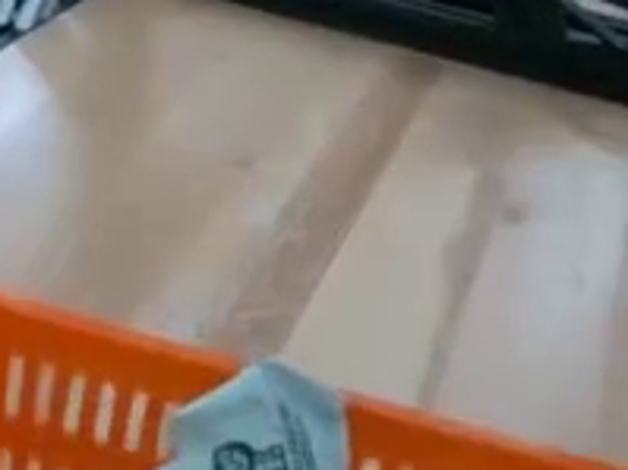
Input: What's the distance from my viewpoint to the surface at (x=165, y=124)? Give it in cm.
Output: 43.3 centimetres
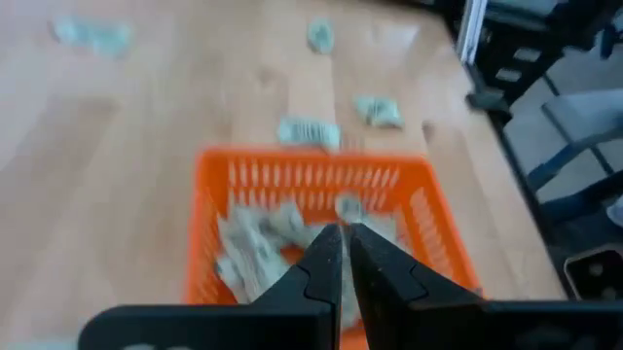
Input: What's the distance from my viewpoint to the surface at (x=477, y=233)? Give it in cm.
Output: 26.5 centimetres
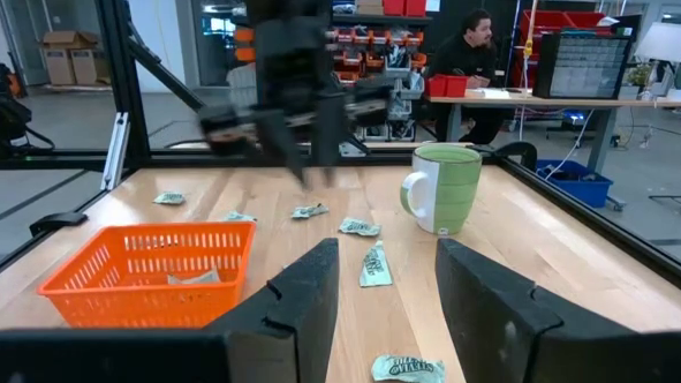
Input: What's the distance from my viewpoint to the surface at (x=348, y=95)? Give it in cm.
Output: 35.5 centimetres
